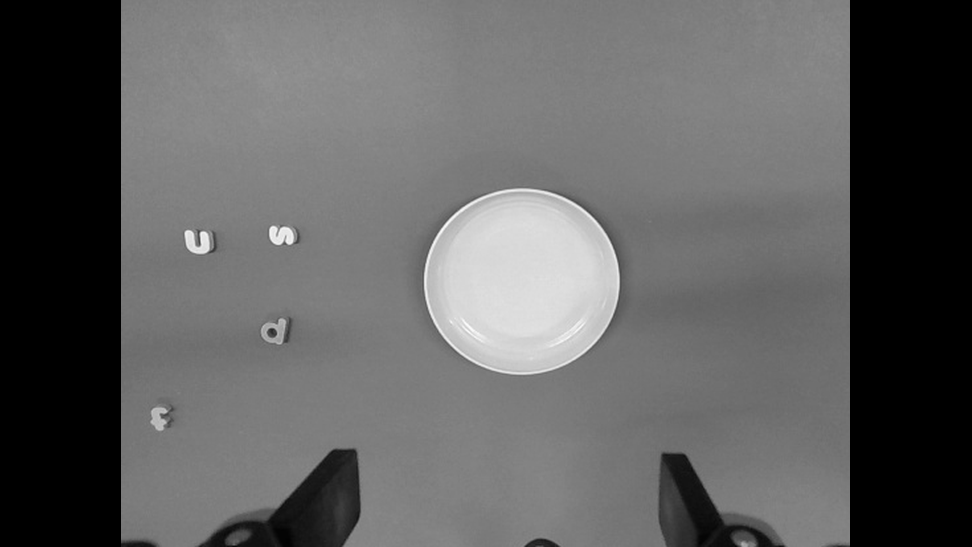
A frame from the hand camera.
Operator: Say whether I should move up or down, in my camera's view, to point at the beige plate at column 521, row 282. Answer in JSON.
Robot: {"value": "up"}
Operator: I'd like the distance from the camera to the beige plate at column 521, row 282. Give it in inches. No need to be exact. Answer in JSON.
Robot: {"value_in": 21}
